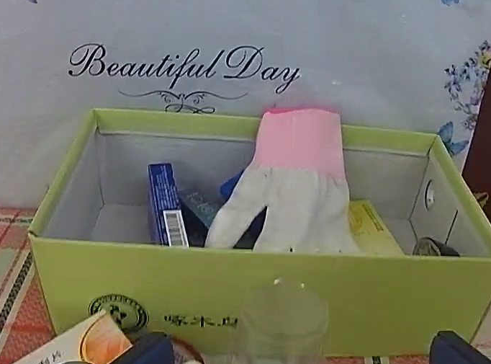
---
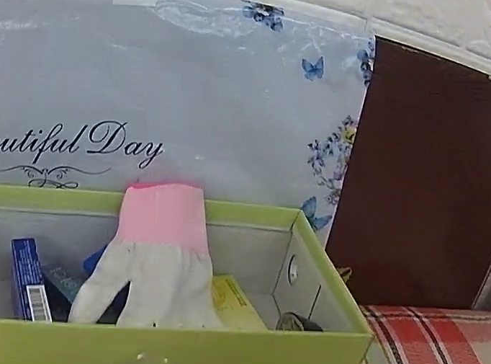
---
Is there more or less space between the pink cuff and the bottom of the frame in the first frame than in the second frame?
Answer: more
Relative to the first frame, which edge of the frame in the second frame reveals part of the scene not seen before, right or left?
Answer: right
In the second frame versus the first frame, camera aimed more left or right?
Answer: right
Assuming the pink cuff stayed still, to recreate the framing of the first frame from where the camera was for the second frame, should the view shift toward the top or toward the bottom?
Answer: toward the bottom
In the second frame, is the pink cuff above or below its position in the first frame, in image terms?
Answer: below
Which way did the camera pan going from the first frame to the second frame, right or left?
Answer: right
